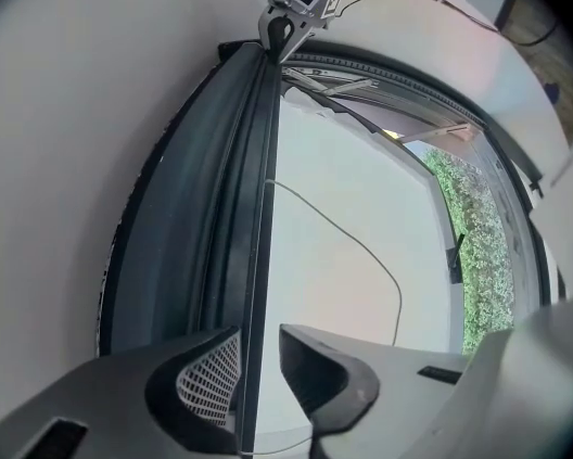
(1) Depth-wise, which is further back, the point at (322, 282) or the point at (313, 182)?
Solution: point at (313, 182)
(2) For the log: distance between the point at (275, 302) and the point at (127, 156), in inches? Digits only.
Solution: 10.4
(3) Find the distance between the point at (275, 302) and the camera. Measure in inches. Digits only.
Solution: 8.4
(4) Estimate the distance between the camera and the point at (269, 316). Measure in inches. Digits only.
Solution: 8.0
